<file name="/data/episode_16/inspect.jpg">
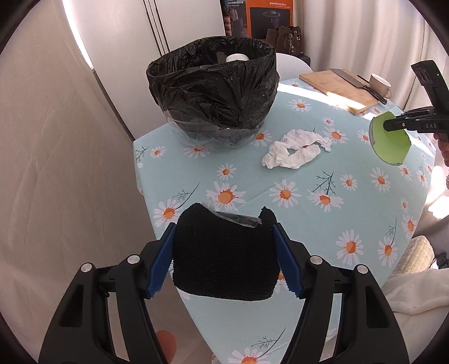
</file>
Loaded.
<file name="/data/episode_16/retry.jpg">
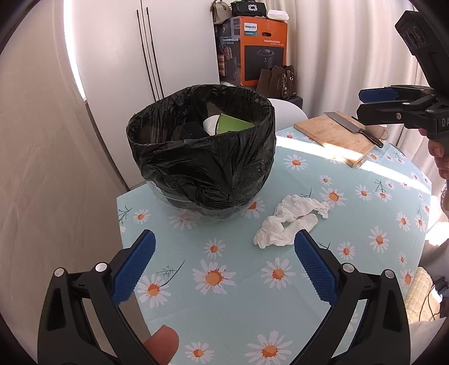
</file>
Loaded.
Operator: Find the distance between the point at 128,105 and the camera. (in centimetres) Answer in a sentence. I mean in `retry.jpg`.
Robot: Relative to the camera, the point at 128,105 sits at a depth of 98.3 cm.
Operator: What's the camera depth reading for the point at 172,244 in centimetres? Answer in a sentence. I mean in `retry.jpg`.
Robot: The estimated depth of the point at 172,244 from the camera is 29.3 cm.
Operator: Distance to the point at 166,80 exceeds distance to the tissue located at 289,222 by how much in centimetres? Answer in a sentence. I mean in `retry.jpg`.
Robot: The point at 166,80 is more remote from the camera than the tissue located at 289,222 by 71.5 cm.
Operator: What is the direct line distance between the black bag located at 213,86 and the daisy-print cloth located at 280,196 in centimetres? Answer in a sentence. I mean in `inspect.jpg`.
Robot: The vector from the black bag located at 213,86 to the daisy-print cloth located at 280,196 has a length of 20.4 cm.
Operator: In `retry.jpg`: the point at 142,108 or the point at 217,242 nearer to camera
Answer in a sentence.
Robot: Of the point at 142,108 and the point at 217,242, the camera is closer to the point at 217,242.
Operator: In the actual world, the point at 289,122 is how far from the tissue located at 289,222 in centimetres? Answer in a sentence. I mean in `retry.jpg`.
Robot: The straight-line distance between the point at 289,122 and the tissue located at 289,222 is 43.1 cm.
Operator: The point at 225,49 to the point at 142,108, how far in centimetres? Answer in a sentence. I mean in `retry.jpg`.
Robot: The point at 142,108 lies at a distance from the point at 225,49 of about 73.7 cm.
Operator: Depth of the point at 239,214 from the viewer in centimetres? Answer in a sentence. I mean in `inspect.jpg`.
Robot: In camera coordinates, the point at 239,214 has a depth of 27.8 cm.
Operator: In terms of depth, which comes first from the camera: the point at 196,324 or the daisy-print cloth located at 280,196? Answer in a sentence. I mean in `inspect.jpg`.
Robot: Of the point at 196,324 and the daisy-print cloth located at 280,196, the shallower in depth is the point at 196,324.
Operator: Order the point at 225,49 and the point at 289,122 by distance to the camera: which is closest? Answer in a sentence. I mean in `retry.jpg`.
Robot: From the camera's viewpoint, the closer of the point at 225,49 and the point at 289,122 is the point at 289,122.
